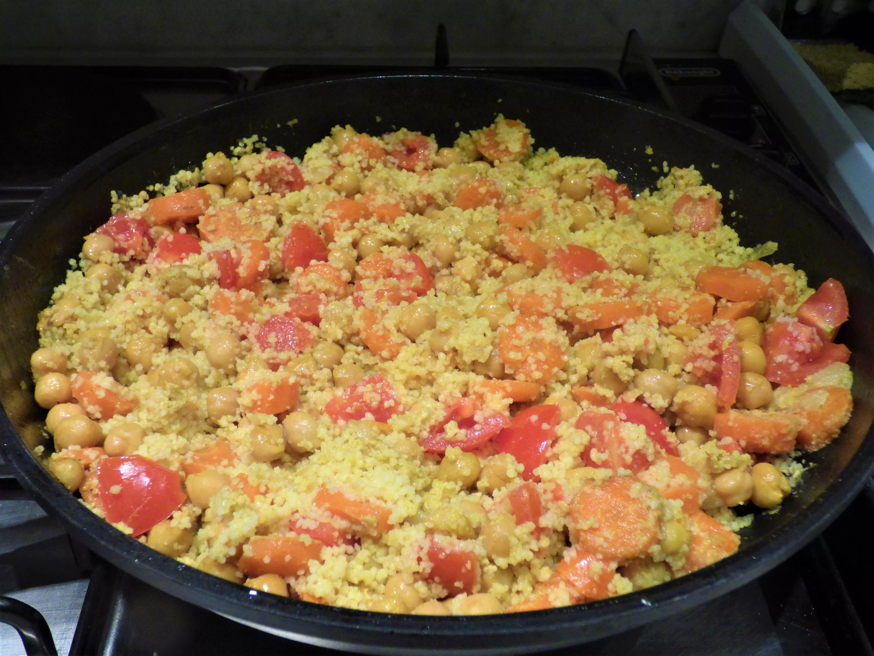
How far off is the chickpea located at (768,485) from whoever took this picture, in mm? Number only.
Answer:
301
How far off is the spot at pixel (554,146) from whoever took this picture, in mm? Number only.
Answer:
416
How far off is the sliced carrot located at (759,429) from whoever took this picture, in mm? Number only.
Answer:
312
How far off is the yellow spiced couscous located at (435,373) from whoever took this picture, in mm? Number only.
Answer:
327
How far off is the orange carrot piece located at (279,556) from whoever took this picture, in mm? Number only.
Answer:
278
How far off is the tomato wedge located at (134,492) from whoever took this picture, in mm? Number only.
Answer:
292
